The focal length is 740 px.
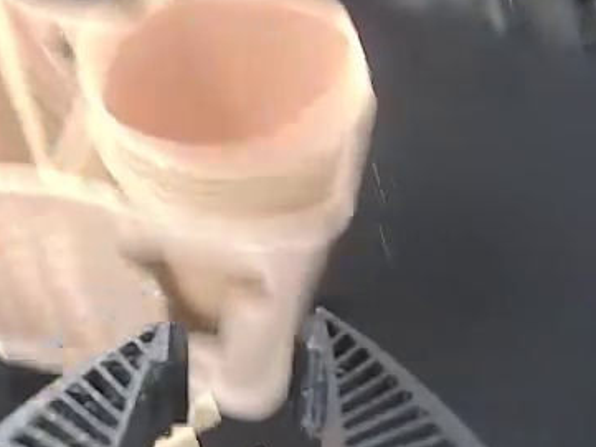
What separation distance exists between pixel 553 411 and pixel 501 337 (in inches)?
1.53

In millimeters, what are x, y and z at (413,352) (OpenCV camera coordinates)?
(53, 59, 345)

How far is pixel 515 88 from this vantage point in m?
0.44

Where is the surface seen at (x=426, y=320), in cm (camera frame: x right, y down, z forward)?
(6.0, 4.6, 35.4)

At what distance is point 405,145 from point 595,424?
0.17 metres

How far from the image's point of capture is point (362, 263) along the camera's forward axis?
36.6 cm

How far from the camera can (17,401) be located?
313 mm

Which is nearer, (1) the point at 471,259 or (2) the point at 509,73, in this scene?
(1) the point at 471,259

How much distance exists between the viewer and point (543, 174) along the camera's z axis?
40.6 cm

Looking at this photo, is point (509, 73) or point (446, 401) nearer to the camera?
point (446, 401)

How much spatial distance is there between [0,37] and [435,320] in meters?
0.23

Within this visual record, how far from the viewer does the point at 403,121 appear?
416 mm

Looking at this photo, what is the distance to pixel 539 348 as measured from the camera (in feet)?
1.16

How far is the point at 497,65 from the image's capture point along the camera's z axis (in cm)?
44.5

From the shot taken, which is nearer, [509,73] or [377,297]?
[377,297]

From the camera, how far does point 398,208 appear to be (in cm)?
38.5

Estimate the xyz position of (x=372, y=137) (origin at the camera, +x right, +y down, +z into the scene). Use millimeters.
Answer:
(40, -47, 407)

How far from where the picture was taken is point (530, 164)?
409 millimetres

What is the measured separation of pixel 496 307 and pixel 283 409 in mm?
115

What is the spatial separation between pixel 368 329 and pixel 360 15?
206mm

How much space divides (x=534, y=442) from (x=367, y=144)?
170 mm
